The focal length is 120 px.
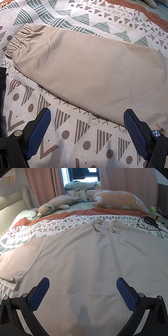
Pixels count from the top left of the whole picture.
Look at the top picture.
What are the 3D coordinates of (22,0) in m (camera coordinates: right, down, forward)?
(-0.200, -0.263, 0.266)

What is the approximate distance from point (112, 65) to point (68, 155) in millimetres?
225

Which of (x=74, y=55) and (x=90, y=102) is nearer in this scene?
(x=90, y=102)

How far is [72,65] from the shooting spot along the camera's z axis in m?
0.272

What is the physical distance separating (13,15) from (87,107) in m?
0.321

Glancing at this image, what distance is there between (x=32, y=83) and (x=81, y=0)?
1.525 ft

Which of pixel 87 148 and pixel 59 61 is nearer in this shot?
pixel 87 148

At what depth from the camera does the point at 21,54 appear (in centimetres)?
26.1

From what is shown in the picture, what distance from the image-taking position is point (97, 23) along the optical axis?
0.372 metres

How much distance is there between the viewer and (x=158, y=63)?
1.055 ft

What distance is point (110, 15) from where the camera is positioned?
0.414 metres

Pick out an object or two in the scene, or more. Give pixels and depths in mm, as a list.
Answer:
- patterned white bedspread (67, 131): 197 mm

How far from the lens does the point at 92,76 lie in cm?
26.3

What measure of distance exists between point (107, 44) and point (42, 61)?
0.617 ft

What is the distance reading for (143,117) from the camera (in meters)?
0.230

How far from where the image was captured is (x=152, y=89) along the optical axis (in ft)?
0.893

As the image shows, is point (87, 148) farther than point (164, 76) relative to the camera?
No

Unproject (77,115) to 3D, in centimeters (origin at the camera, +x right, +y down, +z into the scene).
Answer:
(-1.3, 5.8, 21.4)
